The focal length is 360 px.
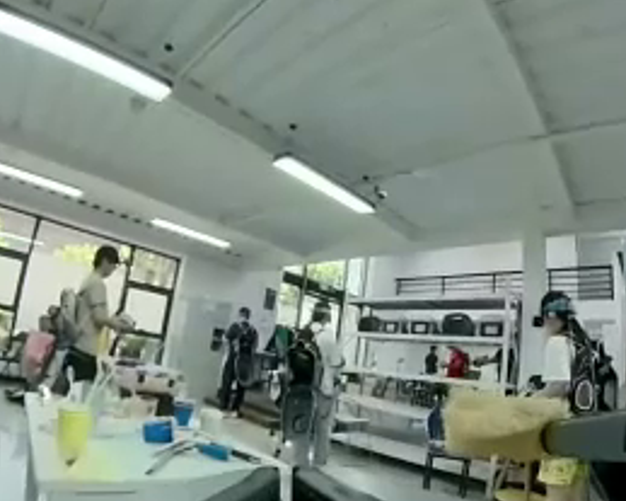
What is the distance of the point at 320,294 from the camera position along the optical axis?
5.49 metres

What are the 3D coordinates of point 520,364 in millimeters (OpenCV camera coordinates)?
(2110, 1101, 3333)

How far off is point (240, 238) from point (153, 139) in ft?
7.00

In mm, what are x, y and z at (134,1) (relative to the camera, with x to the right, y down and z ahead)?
(-1036, -1532, 1848)

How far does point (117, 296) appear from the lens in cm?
485.3

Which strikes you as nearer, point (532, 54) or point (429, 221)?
point (532, 54)

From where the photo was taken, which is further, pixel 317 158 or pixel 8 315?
pixel 8 315

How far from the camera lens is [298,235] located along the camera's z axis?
549.1cm

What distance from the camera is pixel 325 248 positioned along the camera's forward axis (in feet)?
17.86

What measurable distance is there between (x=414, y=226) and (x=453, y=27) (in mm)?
2985

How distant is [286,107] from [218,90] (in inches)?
21.16

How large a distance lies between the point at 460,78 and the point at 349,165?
1451 mm

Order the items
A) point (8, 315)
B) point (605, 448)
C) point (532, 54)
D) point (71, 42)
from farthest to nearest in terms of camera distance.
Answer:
point (8, 315) > point (532, 54) > point (71, 42) > point (605, 448)

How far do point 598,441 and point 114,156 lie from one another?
435.4 cm

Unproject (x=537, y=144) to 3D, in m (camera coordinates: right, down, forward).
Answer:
(1.667, -0.809, 2.495)

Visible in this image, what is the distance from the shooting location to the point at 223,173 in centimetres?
387.3

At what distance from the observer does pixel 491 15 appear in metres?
1.57

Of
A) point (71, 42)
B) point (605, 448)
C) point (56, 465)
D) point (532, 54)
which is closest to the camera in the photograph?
point (605, 448)

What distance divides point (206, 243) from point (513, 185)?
412.9 cm

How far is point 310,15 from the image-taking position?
1.96 meters

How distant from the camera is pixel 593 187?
3.14 metres

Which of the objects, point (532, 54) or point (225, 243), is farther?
point (225, 243)

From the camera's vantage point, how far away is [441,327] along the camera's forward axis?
3774mm
